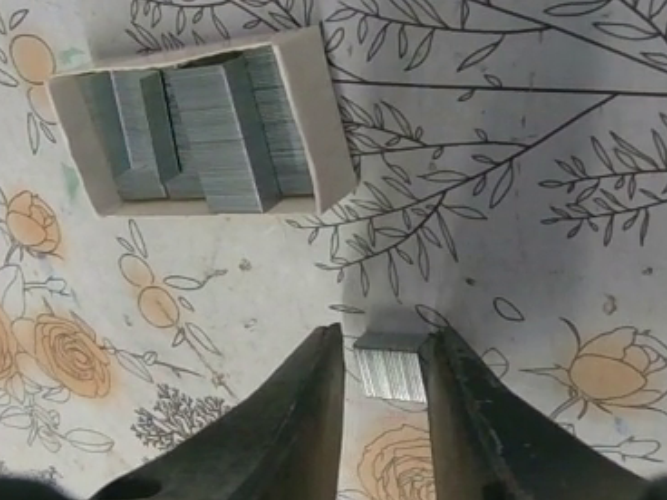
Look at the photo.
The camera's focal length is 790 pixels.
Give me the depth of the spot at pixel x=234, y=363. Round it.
7 in
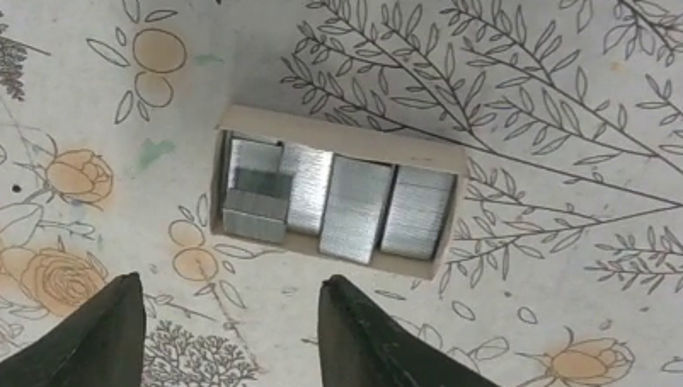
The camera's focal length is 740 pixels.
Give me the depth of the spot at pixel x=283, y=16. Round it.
6 in
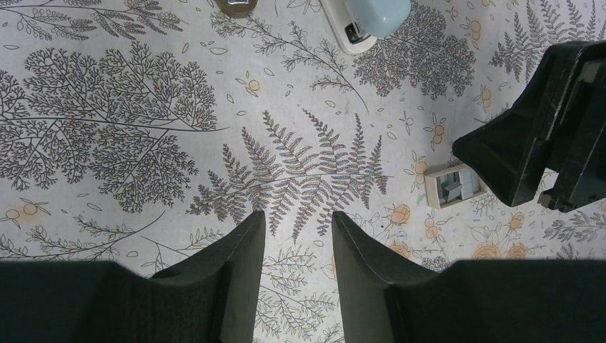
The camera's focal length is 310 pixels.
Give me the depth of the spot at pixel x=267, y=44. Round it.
8 in
